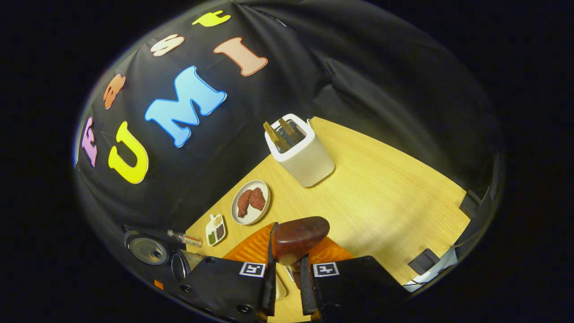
depth diff the white chopstick holder at [299, 152] - the wooden spoon at [299, 237] - 250 millimeters
nearest pick (the small bottle at [186, 239], the point at [192, 171]) - the small bottle at [186, 239]
nearer the camera, the point at [372, 200] or the point at [193, 178] - the point at [372, 200]
the point at [286, 149] z distance from camera - 334 millimeters
distance camera to the point at [358, 135] - 439 millimeters
the point at [316, 138] distance from lens - 324 millimeters
the small bottle at [186, 239] → the point at [192, 171] length - 407 millimeters
distance camera to the point at [195, 121] - 557 millimeters
